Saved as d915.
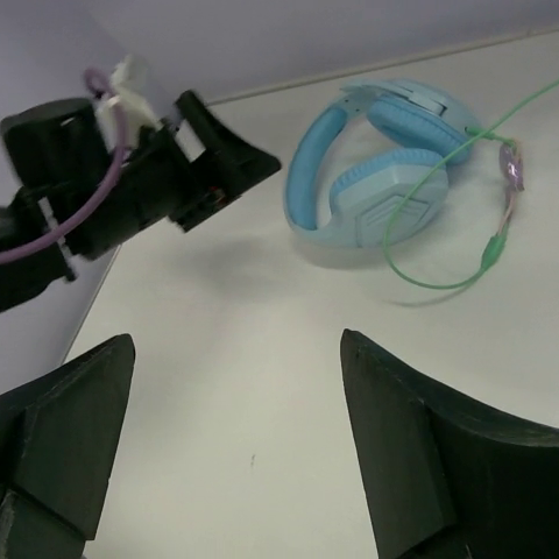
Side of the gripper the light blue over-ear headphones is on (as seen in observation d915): right
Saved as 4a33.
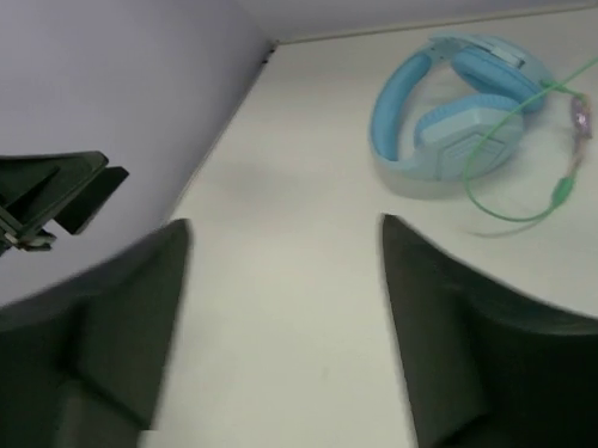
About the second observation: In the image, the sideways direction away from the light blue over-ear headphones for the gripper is left.
